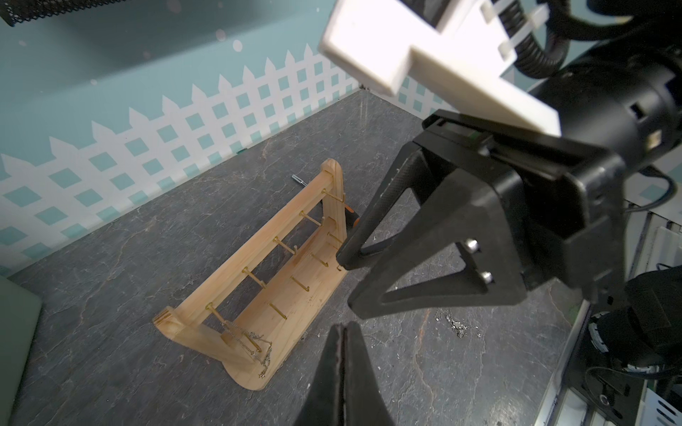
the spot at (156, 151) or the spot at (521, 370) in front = The spot at (521, 370)
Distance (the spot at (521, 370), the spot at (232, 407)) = 38.5cm
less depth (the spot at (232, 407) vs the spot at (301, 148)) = The spot at (232, 407)
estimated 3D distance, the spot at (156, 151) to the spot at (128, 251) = 20.4cm
